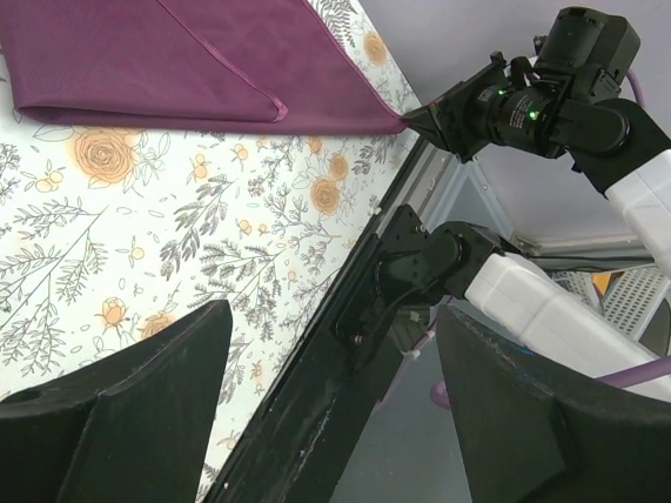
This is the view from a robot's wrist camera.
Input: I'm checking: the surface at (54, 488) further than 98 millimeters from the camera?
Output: No.
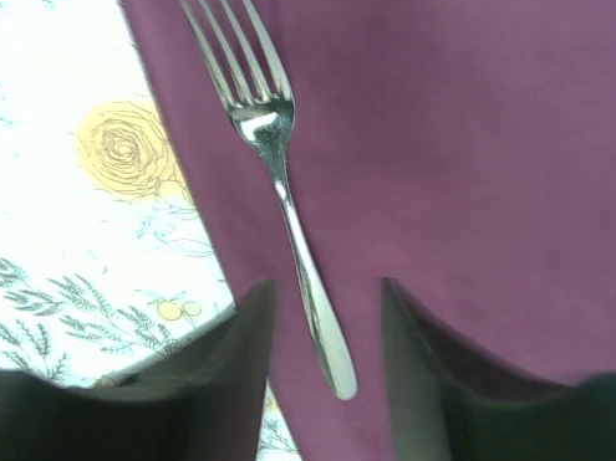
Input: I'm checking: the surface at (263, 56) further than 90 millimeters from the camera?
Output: Yes.
